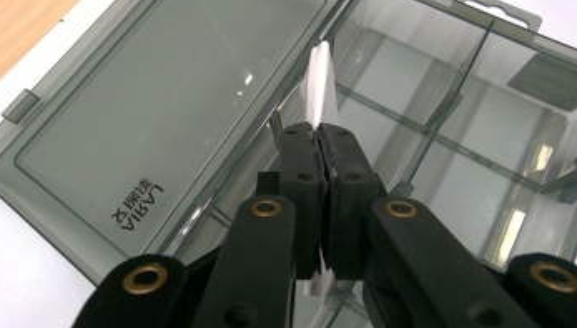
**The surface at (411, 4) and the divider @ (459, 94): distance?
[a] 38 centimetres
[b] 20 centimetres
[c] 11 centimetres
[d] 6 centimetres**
[d] 6 centimetres

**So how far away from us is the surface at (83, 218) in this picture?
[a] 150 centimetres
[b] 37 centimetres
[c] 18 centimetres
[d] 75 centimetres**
[c] 18 centimetres

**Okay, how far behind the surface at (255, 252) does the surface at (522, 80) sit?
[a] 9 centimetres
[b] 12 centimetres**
[b] 12 centimetres

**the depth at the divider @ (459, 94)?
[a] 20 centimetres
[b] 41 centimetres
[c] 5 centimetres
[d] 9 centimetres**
[a] 20 centimetres

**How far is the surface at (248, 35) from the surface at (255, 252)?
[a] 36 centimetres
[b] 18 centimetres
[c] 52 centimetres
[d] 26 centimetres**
[b] 18 centimetres

